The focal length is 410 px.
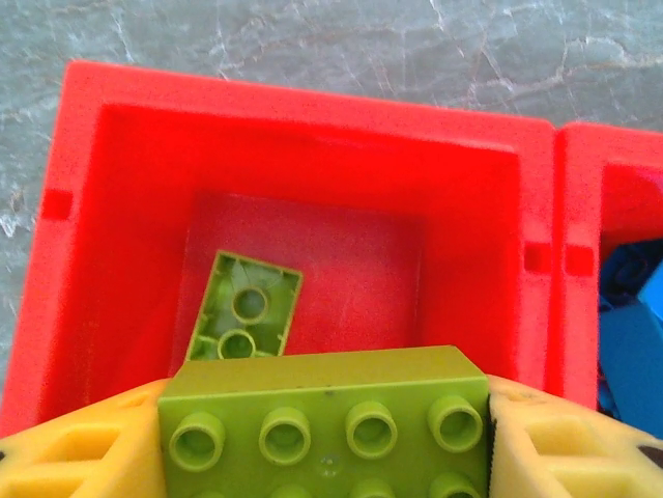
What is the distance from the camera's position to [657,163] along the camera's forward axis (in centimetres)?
9.9

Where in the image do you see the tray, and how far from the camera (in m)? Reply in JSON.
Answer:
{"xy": [311, 109], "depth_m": 0.096}

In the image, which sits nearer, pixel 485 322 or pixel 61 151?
pixel 61 151

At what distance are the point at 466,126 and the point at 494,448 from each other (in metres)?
0.071

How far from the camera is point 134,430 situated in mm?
70

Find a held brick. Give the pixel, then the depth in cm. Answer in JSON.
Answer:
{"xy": [321, 389], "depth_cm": 7.7}

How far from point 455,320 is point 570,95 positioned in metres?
0.127

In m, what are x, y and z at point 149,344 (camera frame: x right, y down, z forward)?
(-0.059, 0.032, 0.136)

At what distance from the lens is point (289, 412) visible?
0.075m

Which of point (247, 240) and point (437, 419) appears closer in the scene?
point (437, 419)

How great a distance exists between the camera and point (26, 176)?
0.168m

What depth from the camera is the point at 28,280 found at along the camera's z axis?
8.8 centimetres

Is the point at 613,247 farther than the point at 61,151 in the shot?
Yes

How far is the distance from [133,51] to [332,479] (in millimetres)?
185

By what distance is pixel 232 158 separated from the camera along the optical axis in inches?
4.88

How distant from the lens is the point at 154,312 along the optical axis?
0.137m

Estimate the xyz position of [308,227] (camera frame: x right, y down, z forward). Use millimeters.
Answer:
(-8, -9, 170)

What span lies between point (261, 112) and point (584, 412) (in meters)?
0.090

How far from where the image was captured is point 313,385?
78 mm
